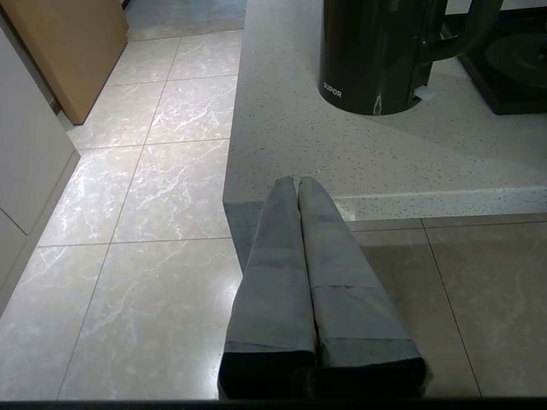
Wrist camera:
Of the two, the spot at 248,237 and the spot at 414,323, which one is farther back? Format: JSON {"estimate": "spot at 414,323"}
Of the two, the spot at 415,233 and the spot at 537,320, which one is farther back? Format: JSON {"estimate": "spot at 415,233"}
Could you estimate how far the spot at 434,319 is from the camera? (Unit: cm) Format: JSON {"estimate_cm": 118.5}
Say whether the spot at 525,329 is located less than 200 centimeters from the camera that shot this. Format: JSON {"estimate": true}
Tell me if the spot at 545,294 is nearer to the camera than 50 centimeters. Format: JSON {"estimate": false}
